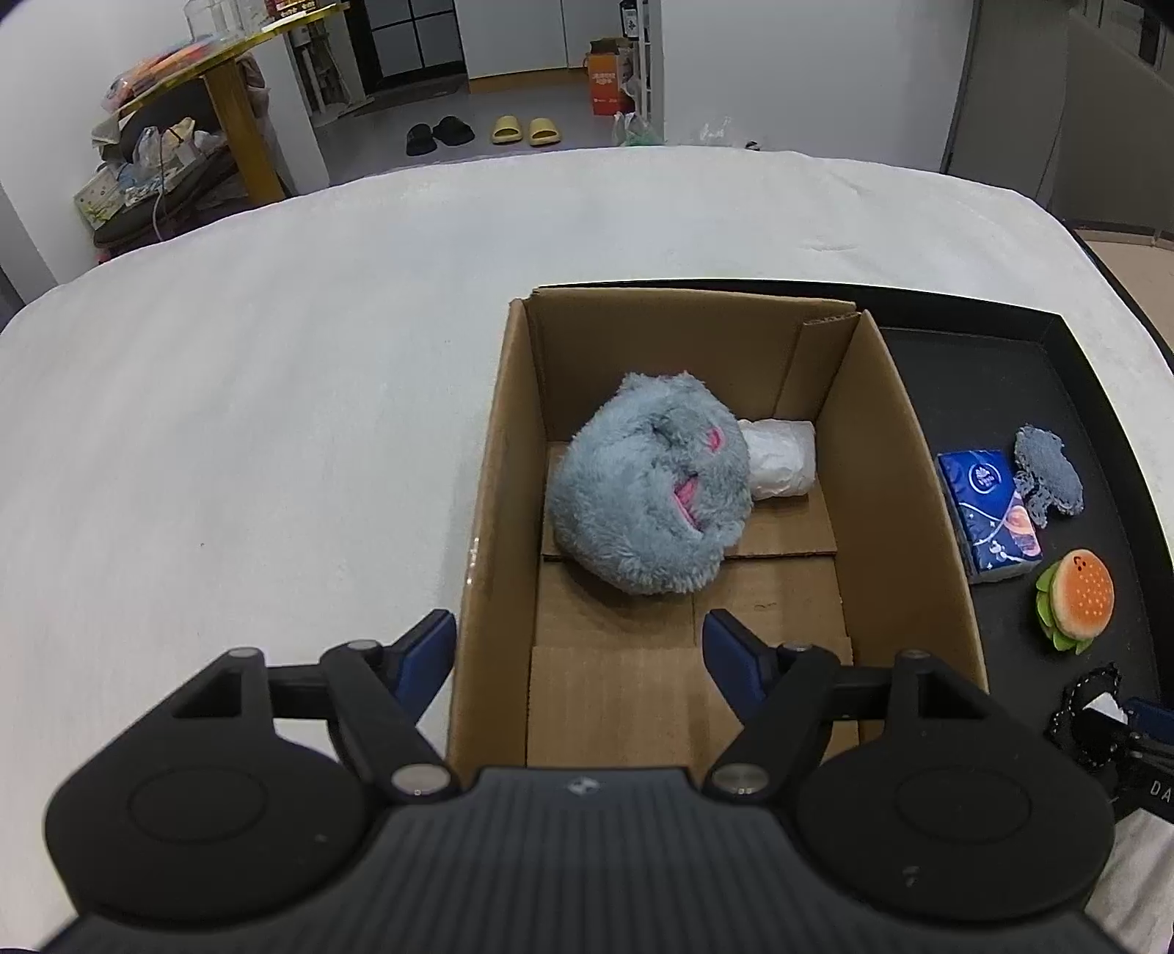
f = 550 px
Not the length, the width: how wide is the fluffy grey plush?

7.3 cm

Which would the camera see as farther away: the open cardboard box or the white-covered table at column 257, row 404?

the white-covered table

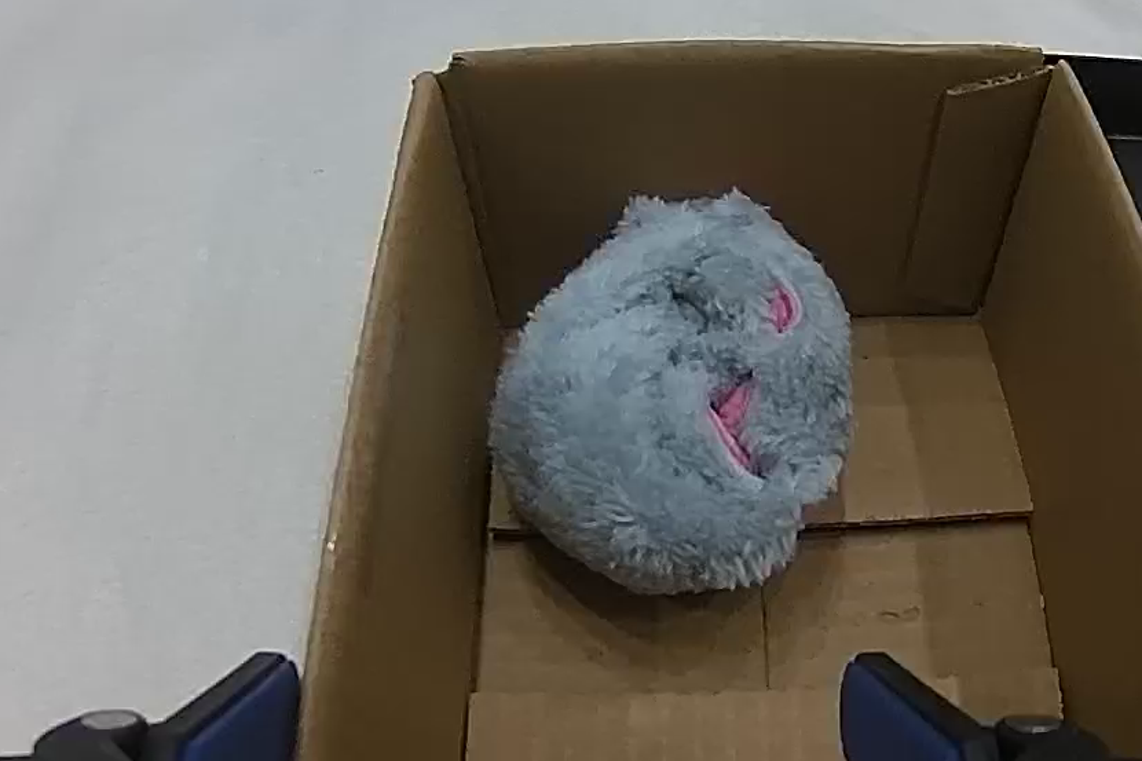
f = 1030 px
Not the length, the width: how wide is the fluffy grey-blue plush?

8.4 cm

